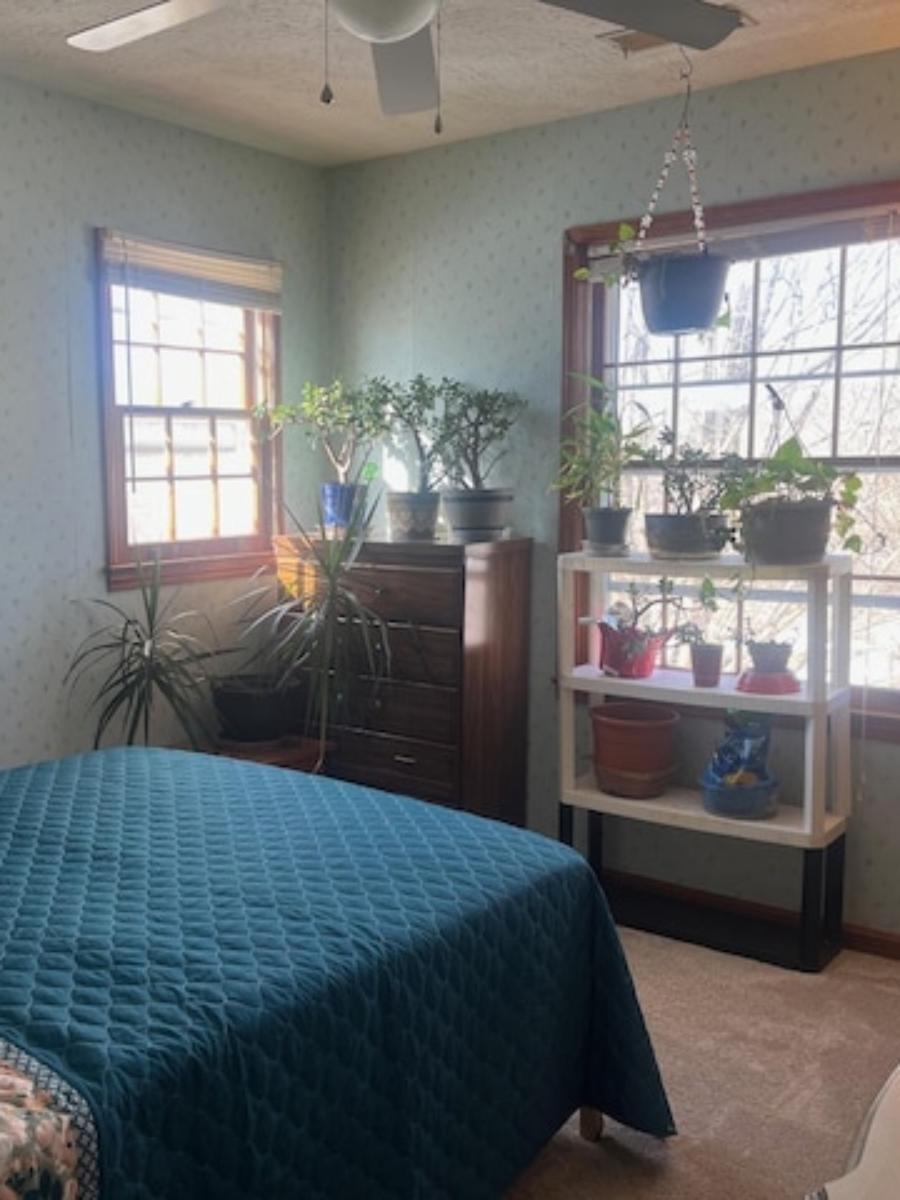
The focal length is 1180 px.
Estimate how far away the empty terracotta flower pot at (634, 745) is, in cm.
362.5
